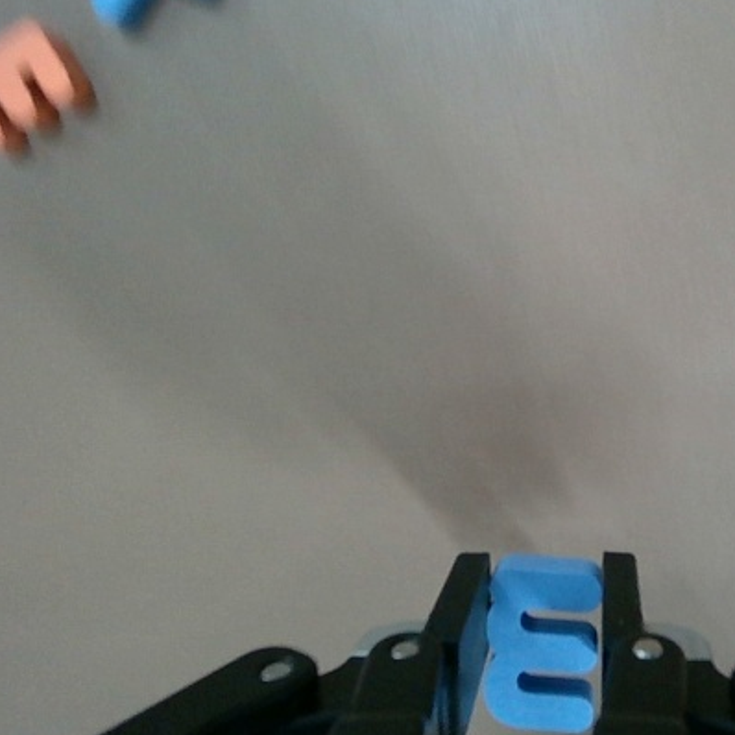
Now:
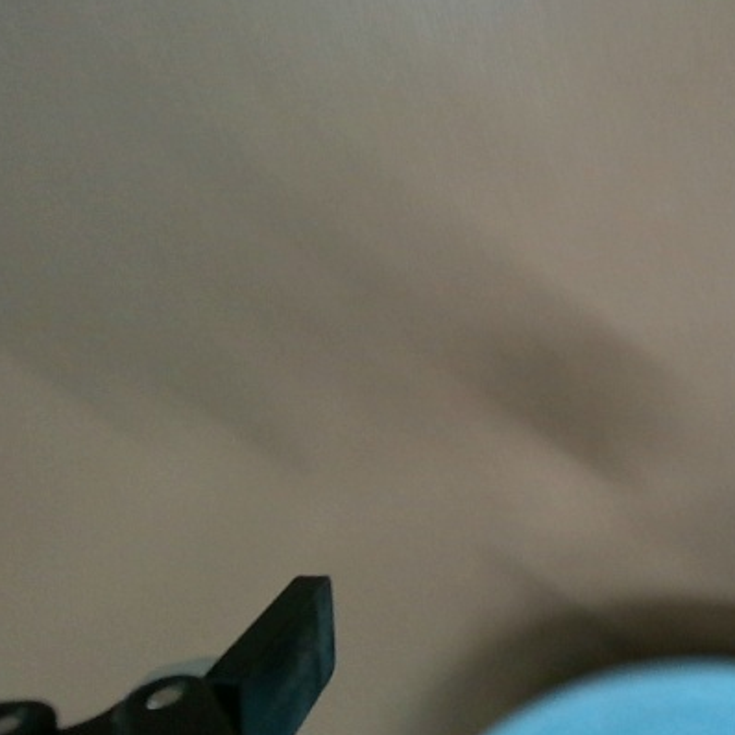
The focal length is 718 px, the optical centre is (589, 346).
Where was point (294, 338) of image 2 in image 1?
[417, 494]
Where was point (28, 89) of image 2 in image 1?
[221, 203]
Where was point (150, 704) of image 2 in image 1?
on the gripper
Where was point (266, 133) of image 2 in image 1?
[443, 297]
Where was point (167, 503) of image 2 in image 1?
[243, 622]
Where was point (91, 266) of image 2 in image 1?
[232, 380]
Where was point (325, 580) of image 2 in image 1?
on the gripper
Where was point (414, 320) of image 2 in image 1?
[542, 504]
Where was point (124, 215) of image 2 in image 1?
[280, 339]
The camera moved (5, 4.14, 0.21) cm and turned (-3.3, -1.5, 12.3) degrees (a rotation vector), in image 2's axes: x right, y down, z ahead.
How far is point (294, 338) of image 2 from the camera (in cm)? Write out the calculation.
Same point in image 1: (417, 494)
Lens distortion: small
Corrected for the turn = (417, 494) rotated by (3.3, 1.5, -12.3) degrees = (469, 482)
Shift in x = 469 − 294 = 175 px
Pixels from centre = 469 − 589 = -120 px
Depth = (focal length × move right − pixels from centre × move ahead) ÷ shift = (718 × 5 − (-120) × 0.21) ÷ 175 = (3590 − (-25.2)) ÷ 175 = 3615.2 ÷ 175 = 20.7 cm
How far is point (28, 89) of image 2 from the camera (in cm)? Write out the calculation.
Same point in image 1: (221, 203)
Lens distortion: small
Corrected for the turn = (221, 203) rotated by (3.3, 1.5, -12.3) degrees = (215, 242)
Shift in x = 215 − 28 = 187 px
Pixels from centre = 215 − 589 = -374 px
Depth = (focal length × move right − pixels from centre × move ahead) ÷ shift = (718 × 5 − (-374) × 0.21) ÷ 187 = (3590 − (-78.54)) ÷ 187 = 3668.54 ÷ 187 = 19.6 cm
